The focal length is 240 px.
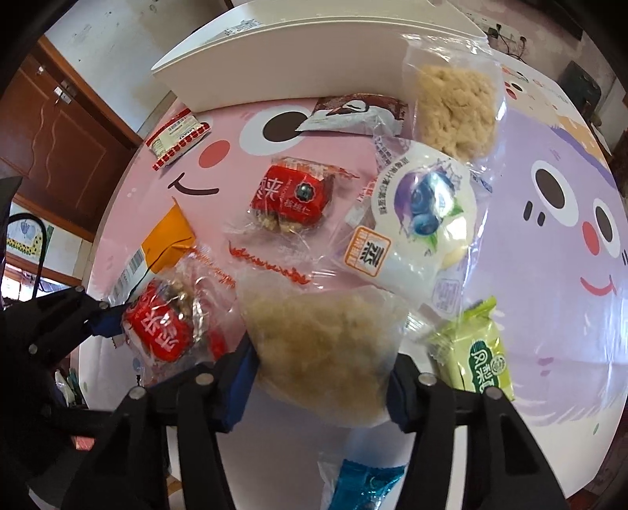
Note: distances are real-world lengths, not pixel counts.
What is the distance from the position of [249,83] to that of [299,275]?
188mm

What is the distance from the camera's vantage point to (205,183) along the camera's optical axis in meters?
0.180

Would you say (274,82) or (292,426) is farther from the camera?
(274,82)

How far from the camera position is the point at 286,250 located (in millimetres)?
145

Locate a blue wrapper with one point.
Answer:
(365, 483)

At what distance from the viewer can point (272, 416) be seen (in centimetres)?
12.5

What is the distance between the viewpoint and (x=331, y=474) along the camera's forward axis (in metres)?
0.108

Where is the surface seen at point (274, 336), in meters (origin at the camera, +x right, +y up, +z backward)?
(-0.017, -0.027, -0.096)

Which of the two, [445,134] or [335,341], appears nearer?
[335,341]

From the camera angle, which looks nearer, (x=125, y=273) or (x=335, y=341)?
(x=335, y=341)

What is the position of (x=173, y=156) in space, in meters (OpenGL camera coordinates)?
(-0.141, 0.113, -0.189)

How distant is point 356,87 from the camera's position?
6.21 inches

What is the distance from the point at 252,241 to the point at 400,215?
9.4 cm

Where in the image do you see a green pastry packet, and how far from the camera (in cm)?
[475, 349], 9.9 cm

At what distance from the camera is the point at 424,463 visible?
0.129 ft

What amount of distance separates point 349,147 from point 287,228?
0.274 ft

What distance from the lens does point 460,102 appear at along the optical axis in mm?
94

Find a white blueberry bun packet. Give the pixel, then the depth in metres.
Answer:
[422, 220], 0.097 metres

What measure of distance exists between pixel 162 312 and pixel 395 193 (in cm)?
12.8

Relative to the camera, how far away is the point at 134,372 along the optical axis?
149 millimetres
